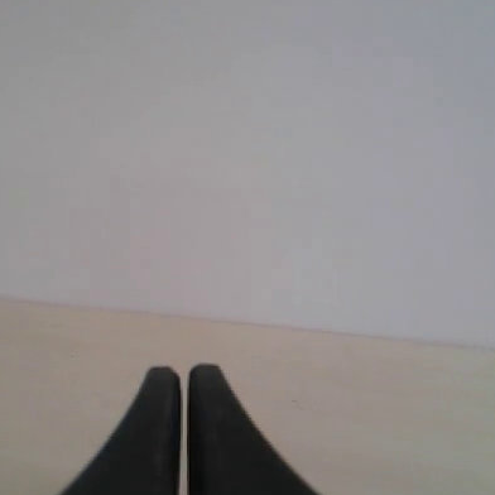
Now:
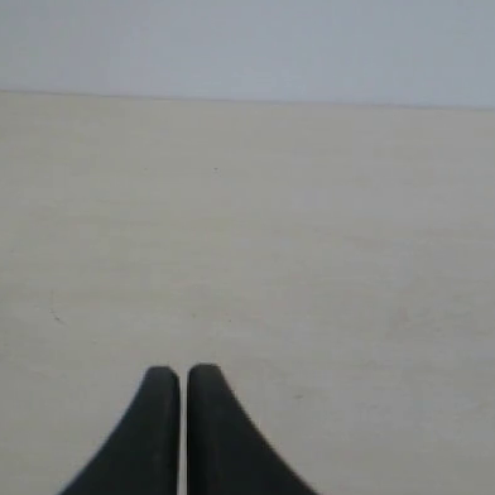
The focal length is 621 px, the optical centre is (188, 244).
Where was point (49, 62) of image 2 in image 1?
[139, 289]
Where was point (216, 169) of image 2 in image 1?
[291, 404]
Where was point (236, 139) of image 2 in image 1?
[311, 373]
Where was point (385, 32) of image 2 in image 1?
[454, 279]
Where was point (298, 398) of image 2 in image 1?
out of view
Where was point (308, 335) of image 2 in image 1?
out of view
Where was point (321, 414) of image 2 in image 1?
out of view
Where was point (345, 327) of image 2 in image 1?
out of view
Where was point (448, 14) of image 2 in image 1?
out of view
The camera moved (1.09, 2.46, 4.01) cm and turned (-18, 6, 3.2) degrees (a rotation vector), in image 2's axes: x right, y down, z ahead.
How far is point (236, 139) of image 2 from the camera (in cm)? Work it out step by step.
Same point in image 1: (311, 373)
Lens distortion: small
Without the rotation = (311, 373) rotated by (18, -6, -3.2) degrees = (244, 170)
Shift in y = 170 - 139 = 31 px
Pixels from centre = 170 - 244 = -74 px
Depth = (focal length · move down - pixels from centre · move ahead) / shift = (621 · 2.46 - (-74) · 4.01) / 31 = (1527.66 - (-296.74)) / 31 = 1824.4 / 31 = 58.9 cm
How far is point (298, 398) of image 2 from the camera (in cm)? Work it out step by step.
Same point in image 1: out of view, so can't triangulate
Estimated depth ≈ 33.3 cm
